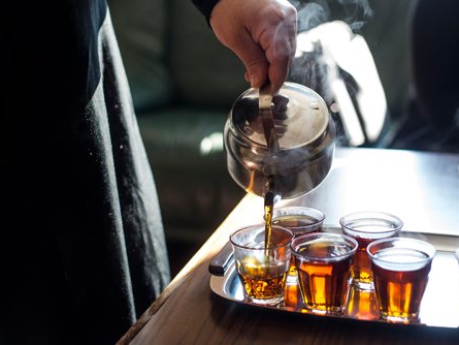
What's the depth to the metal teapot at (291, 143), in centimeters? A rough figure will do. 131 centimeters.
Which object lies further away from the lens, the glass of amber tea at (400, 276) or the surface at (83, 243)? The surface at (83, 243).
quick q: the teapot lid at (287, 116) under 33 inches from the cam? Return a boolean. False
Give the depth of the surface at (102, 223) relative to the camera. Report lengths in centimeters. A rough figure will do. 146 centimeters.
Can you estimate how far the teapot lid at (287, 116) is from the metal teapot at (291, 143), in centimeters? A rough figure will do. 3 centimeters.
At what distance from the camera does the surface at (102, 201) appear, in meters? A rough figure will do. 1.46 meters.
